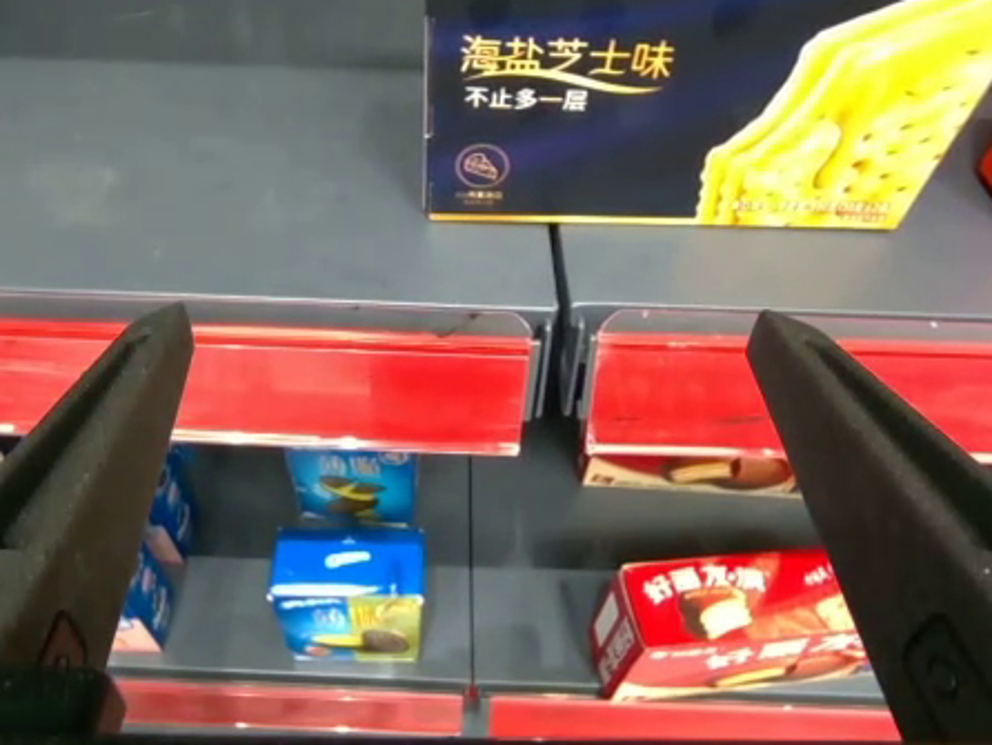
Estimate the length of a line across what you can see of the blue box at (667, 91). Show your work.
Actual size ≈ 15.9 cm
Endpoints: (425, 91), (986, 91)
Size in pixels = 986 − 425 = 561 px
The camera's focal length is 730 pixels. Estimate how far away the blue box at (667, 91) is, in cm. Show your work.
Distance from the camera = focal length × actual size / size in pixels = 730 × 15.9 / 561 = 20.7 cm
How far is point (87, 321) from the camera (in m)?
0.225
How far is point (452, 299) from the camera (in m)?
0.228
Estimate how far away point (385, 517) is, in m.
0.573
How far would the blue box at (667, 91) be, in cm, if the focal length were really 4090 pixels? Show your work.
Distance from the camera = focal length × actual size / size in pixels = 4090 × 15.9 / 561 = 115.9 cm
